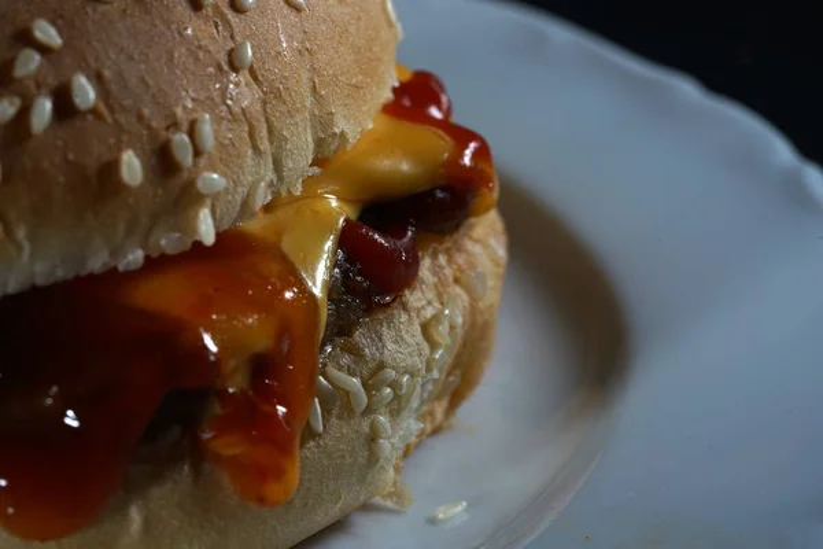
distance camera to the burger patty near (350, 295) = 15 cm
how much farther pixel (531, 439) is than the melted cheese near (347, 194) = 2 cm
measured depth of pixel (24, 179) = 13 cm
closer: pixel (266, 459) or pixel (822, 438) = Pixel (266, 459)
